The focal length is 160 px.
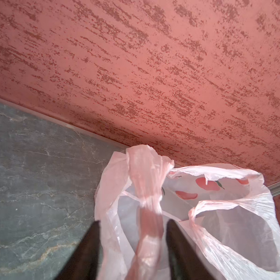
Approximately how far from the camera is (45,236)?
27.7 cm

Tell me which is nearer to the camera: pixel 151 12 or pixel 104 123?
pixel 151 12

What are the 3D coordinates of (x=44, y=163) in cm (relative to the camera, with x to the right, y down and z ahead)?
(-21.6, 5.0, 34.6)

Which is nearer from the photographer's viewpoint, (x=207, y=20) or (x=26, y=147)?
(x=207, y=20)

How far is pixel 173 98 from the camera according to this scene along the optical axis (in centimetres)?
40.1

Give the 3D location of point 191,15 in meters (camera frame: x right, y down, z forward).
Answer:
(0.091, -0.206, 0.282)

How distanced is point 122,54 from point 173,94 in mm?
150

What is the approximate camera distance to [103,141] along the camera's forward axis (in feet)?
1.543

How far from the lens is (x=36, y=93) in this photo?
393 mm

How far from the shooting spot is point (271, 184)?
737mm

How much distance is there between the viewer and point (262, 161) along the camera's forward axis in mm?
606

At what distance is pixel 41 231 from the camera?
0.279 metres

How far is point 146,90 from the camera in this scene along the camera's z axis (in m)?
0.386

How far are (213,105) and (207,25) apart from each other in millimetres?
181

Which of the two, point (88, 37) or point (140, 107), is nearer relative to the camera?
point (88, 37)

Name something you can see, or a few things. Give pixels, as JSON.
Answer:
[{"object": "bag handle", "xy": [143, 184]}]

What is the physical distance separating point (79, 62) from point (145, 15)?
0.160 meters

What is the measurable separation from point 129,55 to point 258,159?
0.576 metres
